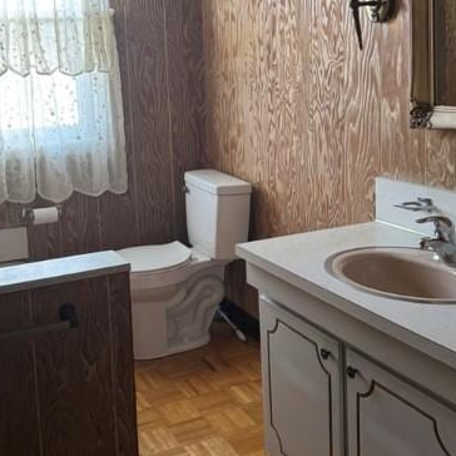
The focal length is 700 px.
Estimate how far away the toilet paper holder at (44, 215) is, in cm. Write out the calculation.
Edges: (22, 217), (61, 214)
True span ≈ 18.8 cm
Span in the image = √((61 - 22)² + (217 - 214)²) = 39 px
Depth = focal length · true span / span in the image = 700 · 18.8 / 39 = 337.4 cm
